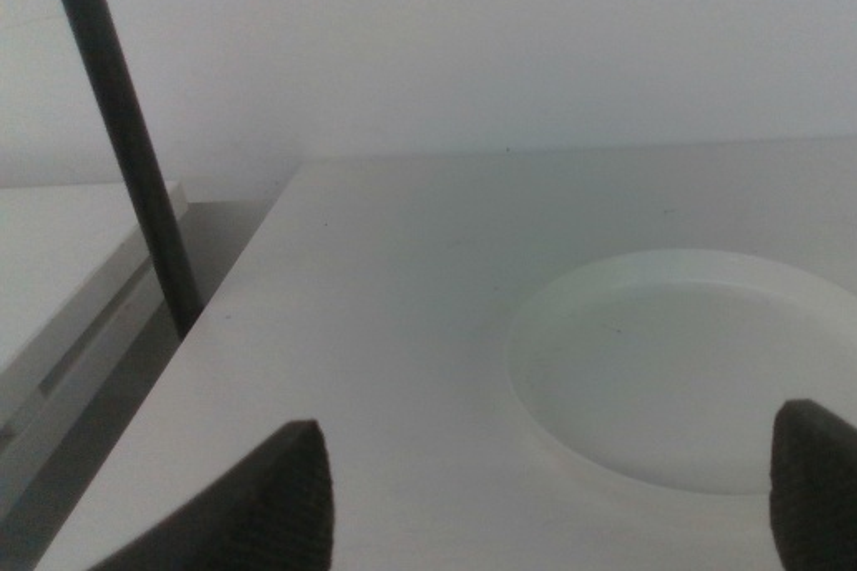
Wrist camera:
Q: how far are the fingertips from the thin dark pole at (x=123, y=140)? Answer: Something like 14.0 inches.
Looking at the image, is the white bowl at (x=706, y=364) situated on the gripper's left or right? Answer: Right for the white bowl at (x=706, y=364).
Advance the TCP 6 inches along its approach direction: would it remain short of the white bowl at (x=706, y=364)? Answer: Yes
